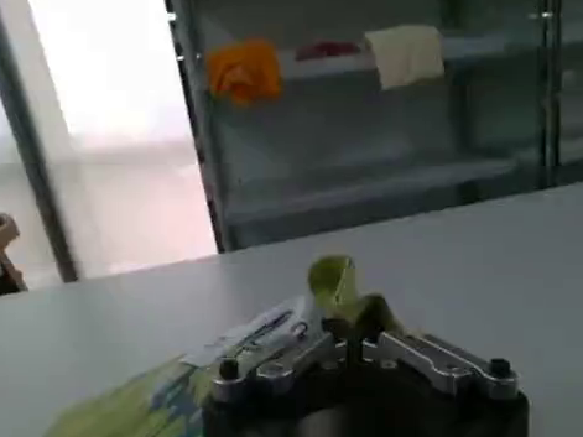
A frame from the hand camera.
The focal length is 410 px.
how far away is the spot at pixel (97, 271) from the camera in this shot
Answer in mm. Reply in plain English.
The spot at pixel (97, 271) lies at roughly 1760 mm from the camera.
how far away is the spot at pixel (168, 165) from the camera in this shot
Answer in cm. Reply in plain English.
The spot at pixel (168, 165) lies at roughly 167.5 cm from the camera.
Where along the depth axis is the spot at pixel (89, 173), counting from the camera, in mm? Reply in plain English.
In camera coordinates, the spot at pixel (89, 173) has a depth of 1671 mm.
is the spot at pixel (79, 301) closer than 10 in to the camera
no
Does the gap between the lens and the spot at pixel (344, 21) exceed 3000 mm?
no
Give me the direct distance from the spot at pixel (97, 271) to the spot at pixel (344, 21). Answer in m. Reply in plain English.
The direct distance between the spot at pixel (97, 271) and the spot at pixel (344, 21) works out to 1.389 m.
